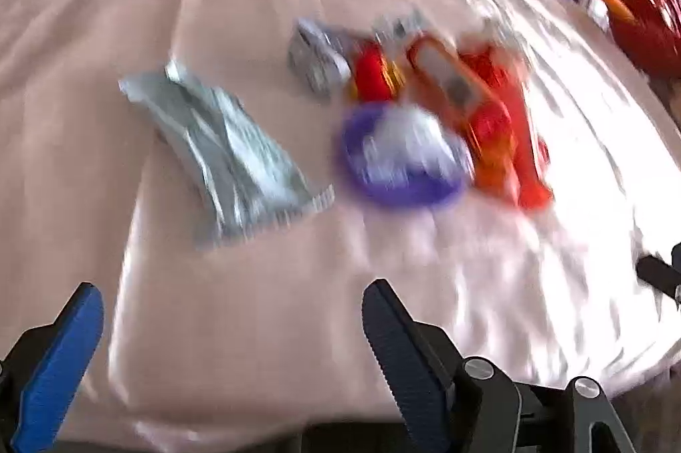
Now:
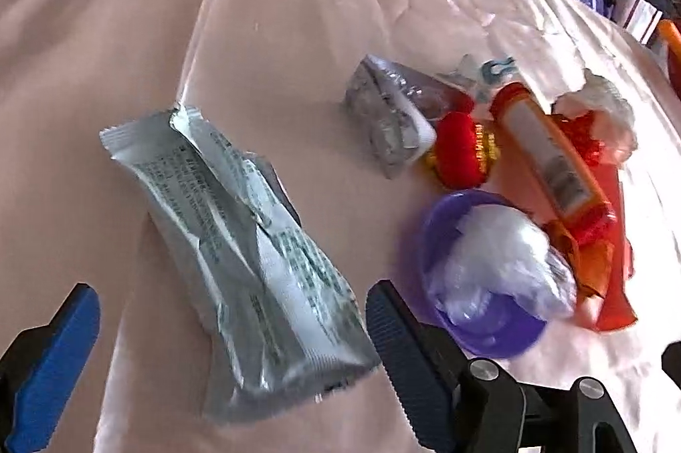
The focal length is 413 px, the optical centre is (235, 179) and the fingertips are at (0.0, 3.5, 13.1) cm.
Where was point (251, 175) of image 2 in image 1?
[221, 98]
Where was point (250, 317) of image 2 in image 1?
[226, 177]
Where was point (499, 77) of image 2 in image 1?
[410, 32]
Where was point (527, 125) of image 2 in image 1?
[432, 59]
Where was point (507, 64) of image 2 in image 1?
[418, 22]
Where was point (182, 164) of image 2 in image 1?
[175, 94]
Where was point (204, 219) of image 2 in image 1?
[192, 124]
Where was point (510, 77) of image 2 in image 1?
[420, 31]
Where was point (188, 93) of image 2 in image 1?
[176, 58]
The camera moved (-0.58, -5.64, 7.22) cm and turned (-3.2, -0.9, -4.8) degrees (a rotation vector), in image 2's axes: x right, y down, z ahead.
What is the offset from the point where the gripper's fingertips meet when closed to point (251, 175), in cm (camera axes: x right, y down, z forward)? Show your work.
Match in image 1: (221, 98)
Lens distortion: small
Corrected for the turn = (221, 98) rotated by (3.2, 0.9, 4.8) degrees = (235, 73)
Shift in y = 73 - 175 = -102 px
Pixels from centre = 73 - 179 = -106 px
Depth = (focal length * move down - pixels from centre * move ahead) / shift = (413 * (-5.64) - (-106) * 7.22) / (-102) = (-2329.32 - (-765.32)) / (-102) = -1564 / (-102) = 15.3 cm
Right of the camera = (x - centre x) * depth / focal length = (251 - 235) * 15.3 / 413 = 0.6 cm
Down from the camera = (y - centre y) * depth / focal length = (175 - 179) * 15.3 / 413 = -0.1 cm
From the fingertips = (right, down, depth) - fingertips = (0.6, -0.1, 15.3) - (0.0, 3.5, 13.1) = (0.6, -3.6, 2.2) cm
Would the fingertips close on that exact spot? no
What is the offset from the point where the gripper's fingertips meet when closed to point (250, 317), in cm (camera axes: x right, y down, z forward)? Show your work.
Match in image 1: (226, 177)
Lens distortion: small
Corrected for the turn = (226, 177) rotated by (3.2, 0.9, 4.8) degrees = (234, 153)
Shift in y = 153 - 317 = -164 px
Pixels from centre = 153 - 179 = -26 px
Depth = (focal length * move down - pixels from centre * move ahead) / shift = (413 * (-5.64) - (-26) * 7.22) / (-164) = (-2329.32 - (-187.72)) / (-164) = -2141.6 / (-164) = 13.1 cm
Right of the camera: about 0.5 cm
Down from the camera: about 4.5 cm
From the fingertips = (right, down, depth) - fingertips = (0.5, 4.5, 13.1) - (0.0, 3.5, 13.1) = (0.5, 1.0, 0.0) cm
Would the fingertips close on that exact spot? yes
